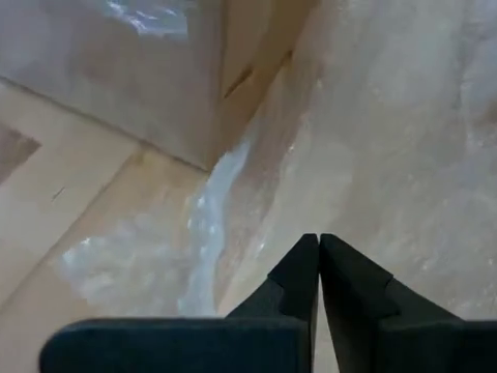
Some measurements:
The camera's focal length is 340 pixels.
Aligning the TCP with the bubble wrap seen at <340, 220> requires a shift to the right.
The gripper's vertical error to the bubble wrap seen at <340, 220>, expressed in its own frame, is 3.9 cm down.
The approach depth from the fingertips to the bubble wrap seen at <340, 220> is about 10.5 cm.
